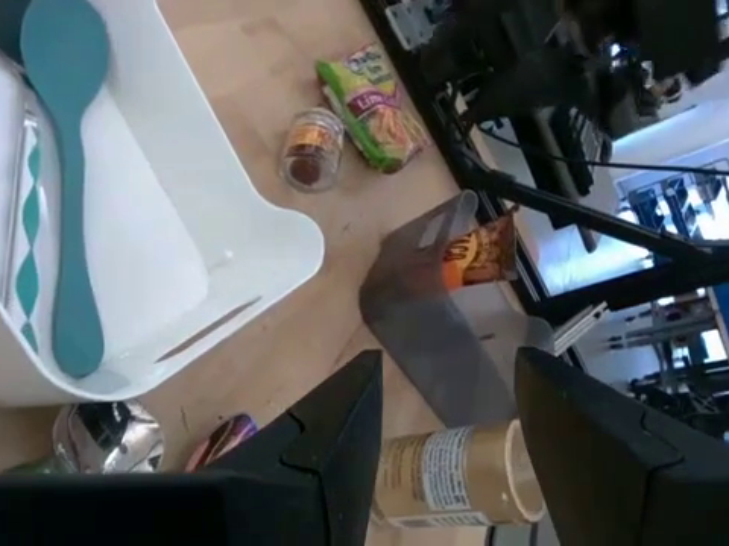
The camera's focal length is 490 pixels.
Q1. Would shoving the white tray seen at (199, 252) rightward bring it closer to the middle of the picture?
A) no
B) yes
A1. B

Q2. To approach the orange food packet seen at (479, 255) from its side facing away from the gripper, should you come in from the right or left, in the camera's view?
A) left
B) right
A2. B

